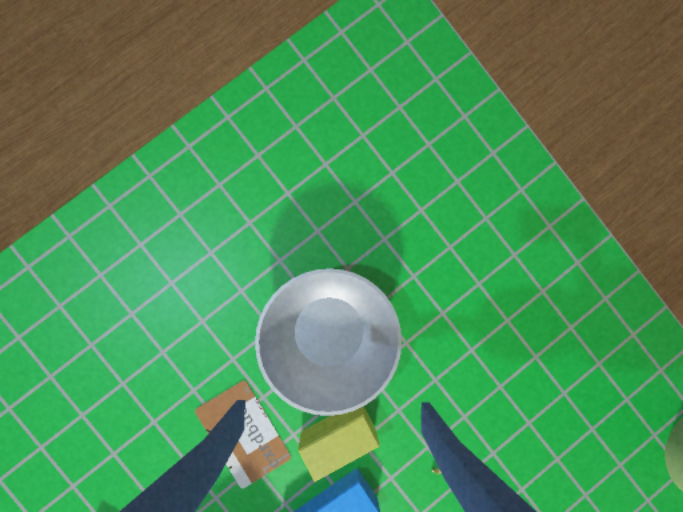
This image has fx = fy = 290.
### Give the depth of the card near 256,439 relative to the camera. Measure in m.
The camera is 0.274 m from the card near 256,439.

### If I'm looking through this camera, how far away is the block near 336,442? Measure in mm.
Looks like 248 mm.

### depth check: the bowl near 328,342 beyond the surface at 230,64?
No

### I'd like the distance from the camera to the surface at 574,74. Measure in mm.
Close to 1208 mm.

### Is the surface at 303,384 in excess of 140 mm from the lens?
Yes

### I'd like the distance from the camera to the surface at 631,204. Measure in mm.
Maybe 1212 mm.

